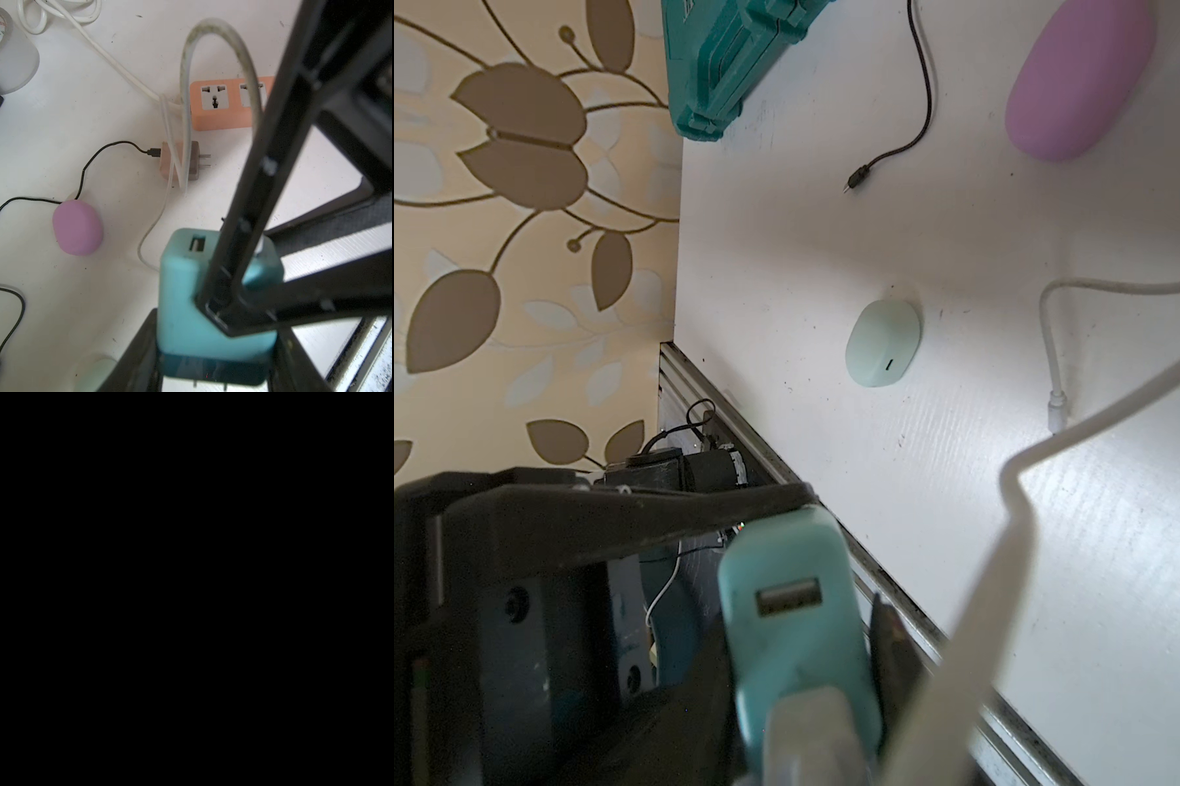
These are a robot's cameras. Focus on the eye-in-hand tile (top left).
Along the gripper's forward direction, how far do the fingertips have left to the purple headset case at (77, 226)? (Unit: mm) 130 mm.
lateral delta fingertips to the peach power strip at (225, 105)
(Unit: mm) Right 13 mm.
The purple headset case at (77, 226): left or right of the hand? Left.
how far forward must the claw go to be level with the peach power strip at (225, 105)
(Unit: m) 0.225 m.
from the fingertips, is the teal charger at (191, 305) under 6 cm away Yes.
